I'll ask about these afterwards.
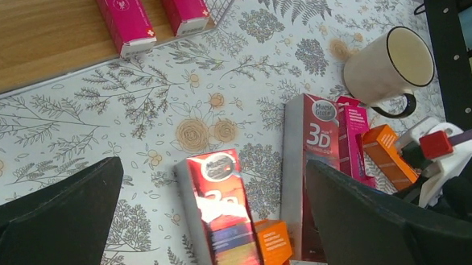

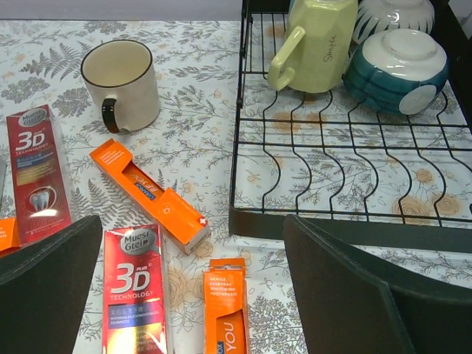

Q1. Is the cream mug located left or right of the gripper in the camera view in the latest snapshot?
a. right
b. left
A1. b

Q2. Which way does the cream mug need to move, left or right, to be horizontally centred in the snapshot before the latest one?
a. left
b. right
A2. a

